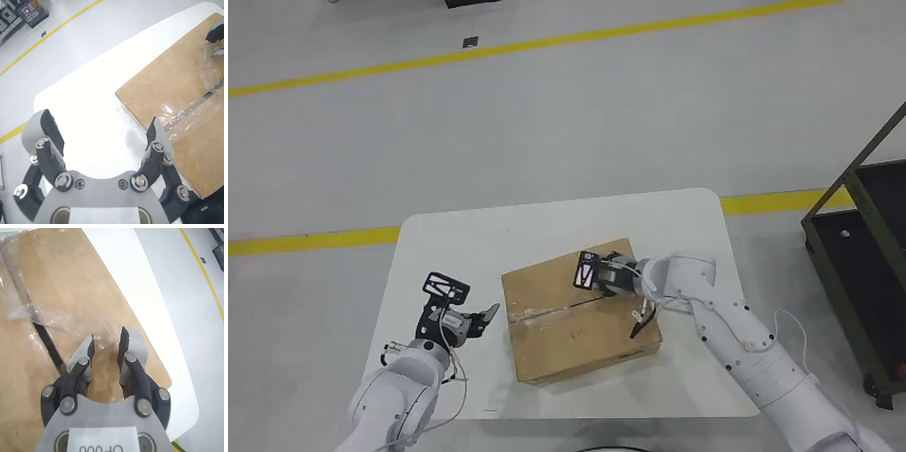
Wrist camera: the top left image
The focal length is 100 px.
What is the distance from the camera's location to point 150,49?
0.417 metres

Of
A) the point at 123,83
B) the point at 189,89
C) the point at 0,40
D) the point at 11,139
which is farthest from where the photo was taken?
the point at 0,40

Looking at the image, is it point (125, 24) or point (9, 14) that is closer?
point (125, 24)

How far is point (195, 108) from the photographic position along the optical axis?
18.3 cm

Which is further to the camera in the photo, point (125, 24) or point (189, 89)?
point (125, 24)

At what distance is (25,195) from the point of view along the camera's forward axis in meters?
0.054

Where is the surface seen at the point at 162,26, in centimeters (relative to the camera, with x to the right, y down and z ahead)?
(21.8, -36.6, 42.9)

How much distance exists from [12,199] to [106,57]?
192.8cm

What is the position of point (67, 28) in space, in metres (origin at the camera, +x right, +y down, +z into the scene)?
(-0.756, -1.435, 1.627)

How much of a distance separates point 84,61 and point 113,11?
96.5 centimetres

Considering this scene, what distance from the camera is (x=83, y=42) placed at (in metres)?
1.438

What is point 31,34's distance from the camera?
6.260 feet

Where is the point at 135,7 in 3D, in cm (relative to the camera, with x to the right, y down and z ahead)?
(34.6, -152.4, 142.3)

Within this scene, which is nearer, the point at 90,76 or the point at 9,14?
the point at 90,76

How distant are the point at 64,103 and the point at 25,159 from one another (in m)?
1.288

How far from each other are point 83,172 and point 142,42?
0.573 m

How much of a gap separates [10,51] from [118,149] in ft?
10.547

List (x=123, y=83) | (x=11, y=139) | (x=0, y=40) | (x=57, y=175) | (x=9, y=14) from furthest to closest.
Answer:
1. (x=0, y=40)
2. (x=9, y=14)
3. (x=11, y=139)
4. (x=123, y=83)
5. (x=57, y=175)

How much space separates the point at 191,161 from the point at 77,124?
37.0cm

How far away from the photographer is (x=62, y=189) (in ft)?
0.168

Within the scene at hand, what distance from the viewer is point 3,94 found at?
63.04 inches

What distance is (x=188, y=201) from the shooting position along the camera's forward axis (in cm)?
6.1

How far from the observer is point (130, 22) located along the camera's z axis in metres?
1.352
